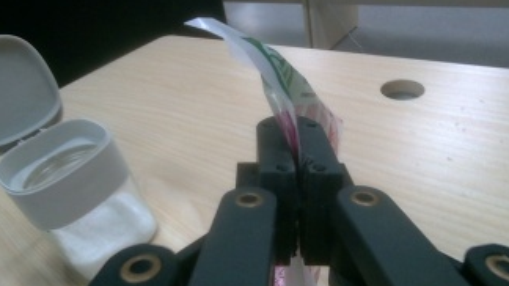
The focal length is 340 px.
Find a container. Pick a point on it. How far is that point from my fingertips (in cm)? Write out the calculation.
Where the fingertips would meet: at (281, 139), depth ≈ 11.2 cm
Container: at (63, 176), depth ≈ 21.4 cm
Forward = object depth - fingertip depth = 21.4 - 11.2 = 10.2 cm
Right of the fingertips ≈ -12.9 cm
Down from the fingertips ≈ 3.0 cm
Distance = √(forward² + right² + down²) = √(10.2² + (-12.9)² + 3.0²) = 16.7 cm
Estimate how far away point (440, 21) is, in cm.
221.4
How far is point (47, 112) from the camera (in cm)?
28.2
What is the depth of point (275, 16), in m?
2.712
